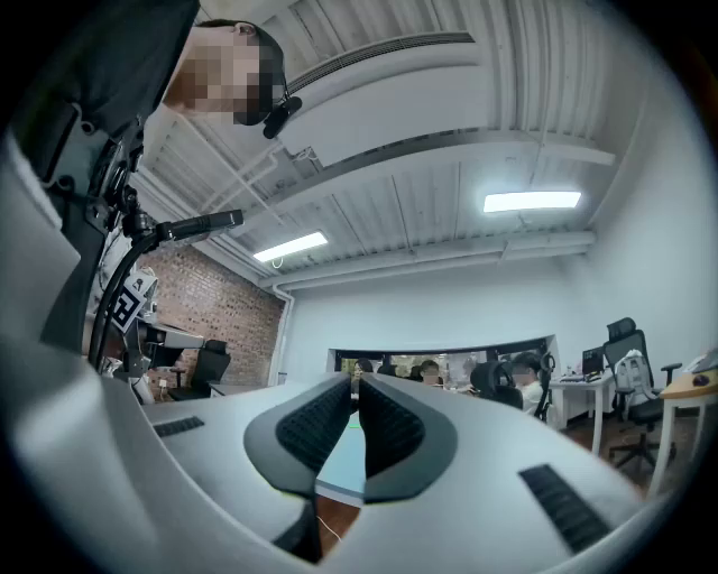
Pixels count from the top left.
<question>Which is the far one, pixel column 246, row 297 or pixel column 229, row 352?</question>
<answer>pixel column 246, row 297</answer>
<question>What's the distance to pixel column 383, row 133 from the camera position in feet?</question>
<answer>3.3</answer>
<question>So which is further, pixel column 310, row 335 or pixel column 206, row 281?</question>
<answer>pixel column 310, row 335</answer>
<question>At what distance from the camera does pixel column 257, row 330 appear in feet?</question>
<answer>9.5</answer>
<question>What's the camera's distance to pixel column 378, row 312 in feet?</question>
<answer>8.9</answer>
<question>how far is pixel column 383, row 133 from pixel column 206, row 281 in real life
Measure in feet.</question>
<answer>9.8</answer>
